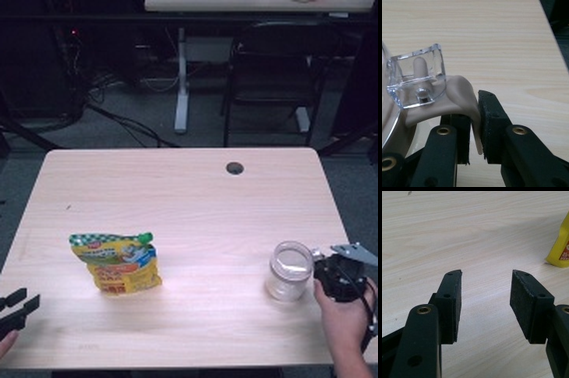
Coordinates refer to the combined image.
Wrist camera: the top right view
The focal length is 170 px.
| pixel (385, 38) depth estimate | 0.266 meters |
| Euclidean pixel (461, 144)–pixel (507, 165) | 0.021 meters |
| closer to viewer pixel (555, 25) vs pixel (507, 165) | pixel (507, 165) |
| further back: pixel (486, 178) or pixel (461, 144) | pixel (486, 178) |
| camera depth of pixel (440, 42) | 0.262 meters |
